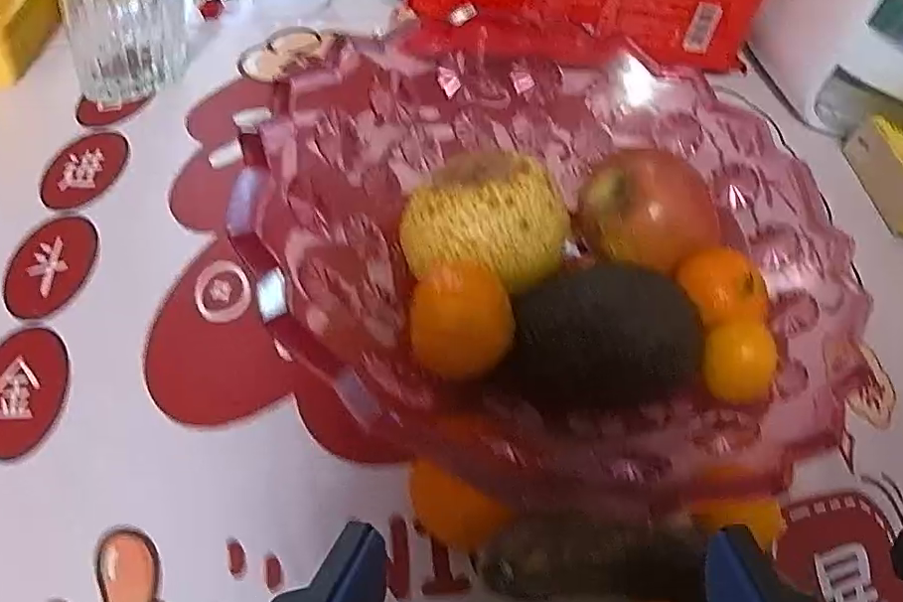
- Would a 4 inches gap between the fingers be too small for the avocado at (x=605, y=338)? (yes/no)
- no
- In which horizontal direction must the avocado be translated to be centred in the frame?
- left
